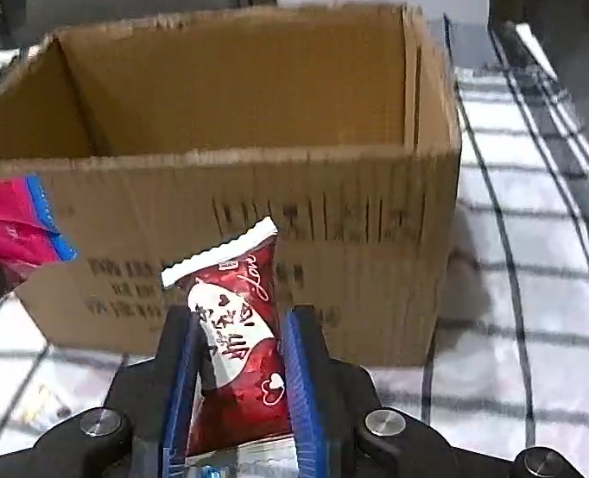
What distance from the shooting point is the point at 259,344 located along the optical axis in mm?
119

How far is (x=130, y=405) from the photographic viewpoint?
0.285ft

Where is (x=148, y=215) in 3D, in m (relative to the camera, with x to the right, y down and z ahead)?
(-0.059, -0.009, 0.213)

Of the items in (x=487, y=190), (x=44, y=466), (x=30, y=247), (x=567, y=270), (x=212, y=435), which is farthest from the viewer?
(x=487, y=190)

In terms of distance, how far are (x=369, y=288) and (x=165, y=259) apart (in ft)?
0.300

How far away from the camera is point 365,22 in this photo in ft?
0.951

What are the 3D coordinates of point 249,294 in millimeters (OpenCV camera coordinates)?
(-11, 14, 129)

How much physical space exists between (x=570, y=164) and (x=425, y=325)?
9.39 inches

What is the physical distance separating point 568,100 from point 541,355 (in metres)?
0.290

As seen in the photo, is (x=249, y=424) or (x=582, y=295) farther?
(x=582, y=295)

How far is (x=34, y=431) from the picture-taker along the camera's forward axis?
0.273 metres

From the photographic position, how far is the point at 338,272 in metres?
0.229

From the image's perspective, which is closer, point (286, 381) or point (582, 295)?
point (286, 381)

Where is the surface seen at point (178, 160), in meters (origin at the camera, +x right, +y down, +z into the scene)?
(-0.043, -0.029, 0.192)

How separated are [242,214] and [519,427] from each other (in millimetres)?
186

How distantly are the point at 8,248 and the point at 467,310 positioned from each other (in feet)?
0.861

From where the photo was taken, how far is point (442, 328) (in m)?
0.306

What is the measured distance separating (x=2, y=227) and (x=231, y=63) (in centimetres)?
21.8

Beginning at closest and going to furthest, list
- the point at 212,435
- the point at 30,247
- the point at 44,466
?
the point at 44,466, the point at 212,435, the point at 30,247

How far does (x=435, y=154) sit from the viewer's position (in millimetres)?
182

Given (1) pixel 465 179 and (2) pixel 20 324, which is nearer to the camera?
(2) pixel 20 324

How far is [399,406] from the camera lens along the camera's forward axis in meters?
0.274

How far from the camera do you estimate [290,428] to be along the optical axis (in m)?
0.109
